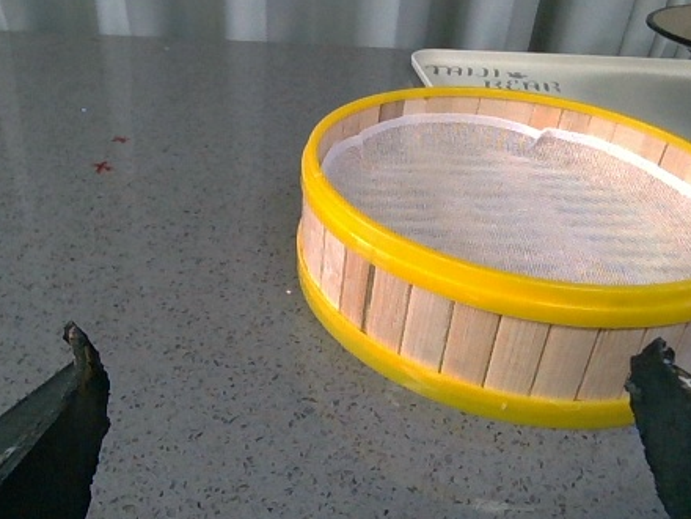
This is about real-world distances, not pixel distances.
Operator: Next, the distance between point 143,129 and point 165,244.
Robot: 7.0 inches
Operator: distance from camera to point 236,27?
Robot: 28.0 inches
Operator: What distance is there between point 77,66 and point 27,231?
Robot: 13.3 inches
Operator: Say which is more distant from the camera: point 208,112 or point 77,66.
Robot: point 77,66
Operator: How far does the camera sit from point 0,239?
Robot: 13.4 inches
